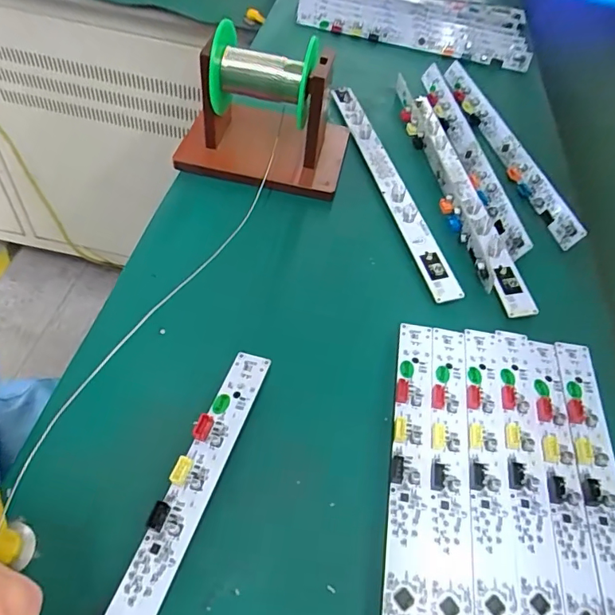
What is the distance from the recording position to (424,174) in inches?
18.32

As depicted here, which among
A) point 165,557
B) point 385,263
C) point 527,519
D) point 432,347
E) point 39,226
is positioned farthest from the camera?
point 39,226

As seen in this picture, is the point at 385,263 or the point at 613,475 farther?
the point at 385,263

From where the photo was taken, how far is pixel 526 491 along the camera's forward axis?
0.853 ft

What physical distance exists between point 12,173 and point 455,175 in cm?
93.9

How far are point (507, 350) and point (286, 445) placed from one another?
156 mm

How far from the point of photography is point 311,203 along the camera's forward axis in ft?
1.353

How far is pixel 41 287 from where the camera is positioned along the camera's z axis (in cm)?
122.7

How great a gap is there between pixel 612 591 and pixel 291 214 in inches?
12.56

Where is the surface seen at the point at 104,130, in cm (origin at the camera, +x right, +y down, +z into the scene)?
(-37.8, -33.0, 90.7)

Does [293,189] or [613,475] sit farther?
[293,189]

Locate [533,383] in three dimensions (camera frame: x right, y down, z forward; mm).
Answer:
(142, 48, 305)

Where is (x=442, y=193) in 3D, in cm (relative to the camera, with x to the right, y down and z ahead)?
(11.8, -9.9, 42.6)

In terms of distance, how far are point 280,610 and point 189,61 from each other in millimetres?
776

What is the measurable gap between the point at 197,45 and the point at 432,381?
672mm

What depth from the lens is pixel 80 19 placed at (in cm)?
75.0

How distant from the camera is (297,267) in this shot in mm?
384

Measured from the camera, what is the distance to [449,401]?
0.289 m

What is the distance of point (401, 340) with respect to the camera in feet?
1.042

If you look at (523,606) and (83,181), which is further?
(83,181)

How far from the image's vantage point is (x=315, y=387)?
300mm

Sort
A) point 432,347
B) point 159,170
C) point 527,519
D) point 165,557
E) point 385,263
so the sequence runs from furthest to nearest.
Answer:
point 159,170
point 385,263
point 432,347
point 527,519
point 165,557

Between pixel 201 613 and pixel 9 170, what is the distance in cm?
103.6
